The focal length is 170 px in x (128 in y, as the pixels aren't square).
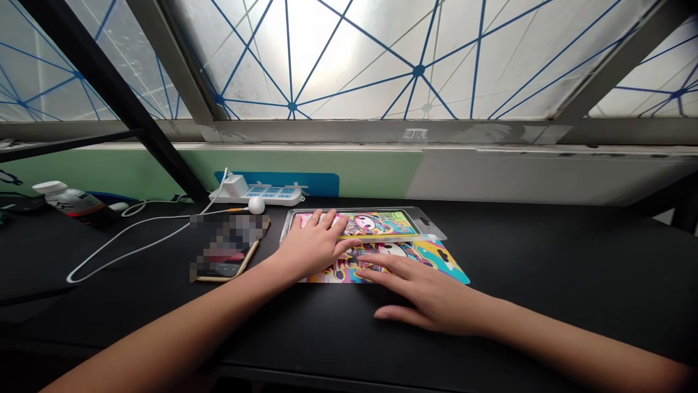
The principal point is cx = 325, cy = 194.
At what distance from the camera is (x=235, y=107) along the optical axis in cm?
41.1

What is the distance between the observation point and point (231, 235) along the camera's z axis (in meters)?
0.558

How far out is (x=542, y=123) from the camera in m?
0.385

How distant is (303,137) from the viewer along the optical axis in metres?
0.451

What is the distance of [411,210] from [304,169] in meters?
0.287

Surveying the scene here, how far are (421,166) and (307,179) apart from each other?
0.934 ft

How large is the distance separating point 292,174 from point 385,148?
250 mm

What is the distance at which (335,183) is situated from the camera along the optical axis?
1.549 ft

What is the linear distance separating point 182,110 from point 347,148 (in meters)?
0.471

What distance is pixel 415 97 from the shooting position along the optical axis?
37.2 cm

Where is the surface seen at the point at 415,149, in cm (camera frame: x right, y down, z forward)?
(19.8, -13.2, 38.0)

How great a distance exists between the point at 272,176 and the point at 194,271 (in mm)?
309

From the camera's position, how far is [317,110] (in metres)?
0.404

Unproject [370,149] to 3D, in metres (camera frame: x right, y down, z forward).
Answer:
(0.102, -0.139, 0.394)

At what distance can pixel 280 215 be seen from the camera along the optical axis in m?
0.422

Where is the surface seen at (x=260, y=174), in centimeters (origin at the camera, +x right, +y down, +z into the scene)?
(-18.1, -7.3, 47.3)

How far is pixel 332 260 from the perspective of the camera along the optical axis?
256 millimetres
